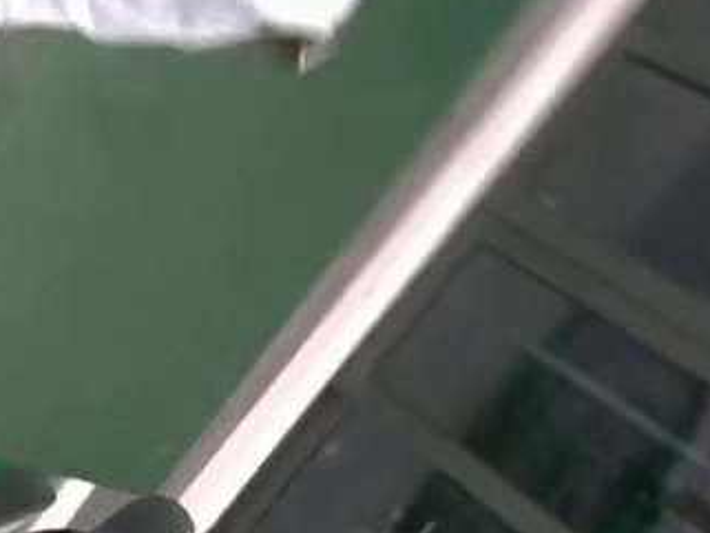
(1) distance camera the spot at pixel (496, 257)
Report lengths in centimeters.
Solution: 300.6 cm
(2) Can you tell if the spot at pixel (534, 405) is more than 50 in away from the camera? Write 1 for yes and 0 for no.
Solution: 1
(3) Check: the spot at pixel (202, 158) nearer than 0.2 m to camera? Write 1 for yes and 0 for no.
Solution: 0
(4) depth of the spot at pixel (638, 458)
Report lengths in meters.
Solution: 2.807 m
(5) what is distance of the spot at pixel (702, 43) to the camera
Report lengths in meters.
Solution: 3.063 m
